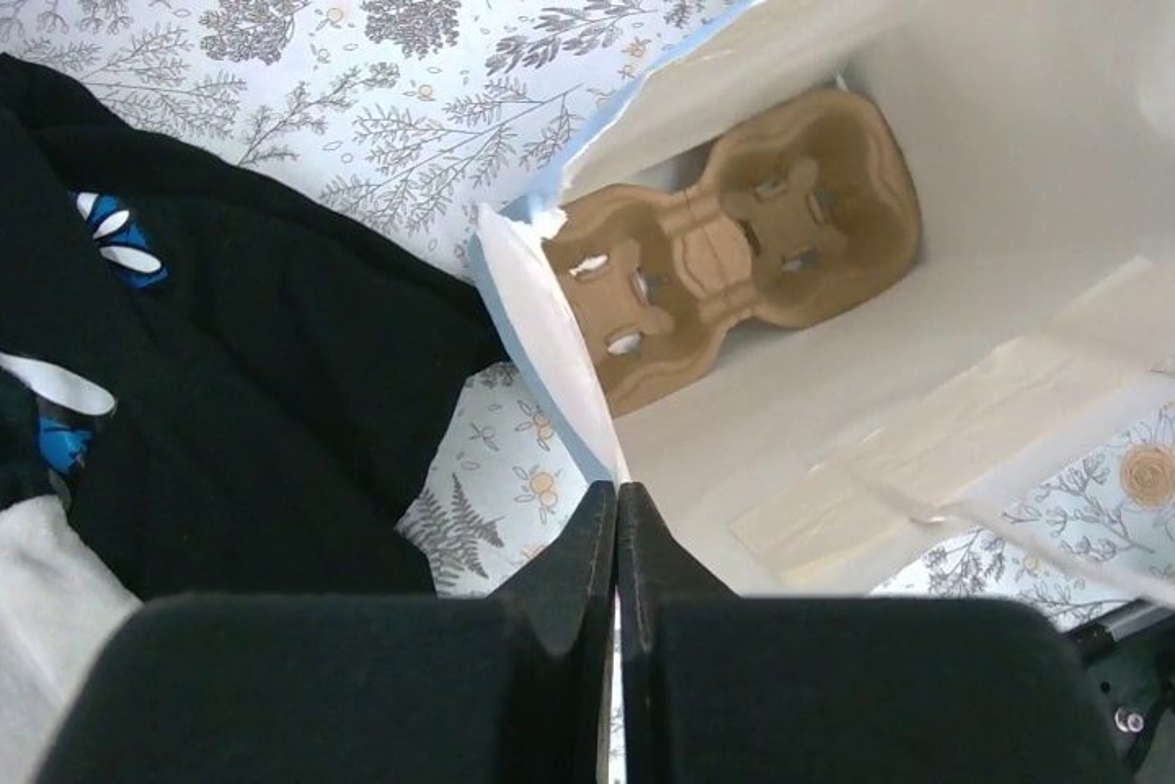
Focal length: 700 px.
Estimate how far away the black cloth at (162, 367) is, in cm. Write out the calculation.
Physical size ≈ 19.9 cm
Endpoints: (80, 533), (259, 175)
Size in the image = √((259 − 80)² + (533 − 175)²) = 400 px
Distance from the camera = focal length × physical size / size in the image = 700 × 19.9 / 400 = 34.8 cm
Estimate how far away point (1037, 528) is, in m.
0.422
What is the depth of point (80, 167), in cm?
34.2
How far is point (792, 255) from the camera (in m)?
0.343
